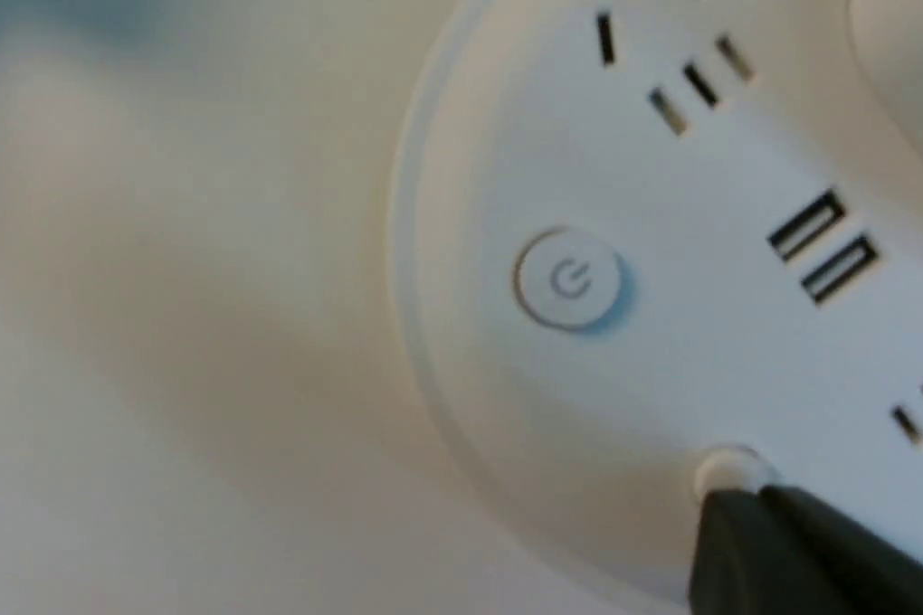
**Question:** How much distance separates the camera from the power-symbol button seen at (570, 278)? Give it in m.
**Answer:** ~0.134 metres

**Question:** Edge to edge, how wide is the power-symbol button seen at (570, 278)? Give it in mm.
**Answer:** ~18 millimetres

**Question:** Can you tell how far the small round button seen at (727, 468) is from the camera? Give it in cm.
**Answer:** ~13.6 centimetres

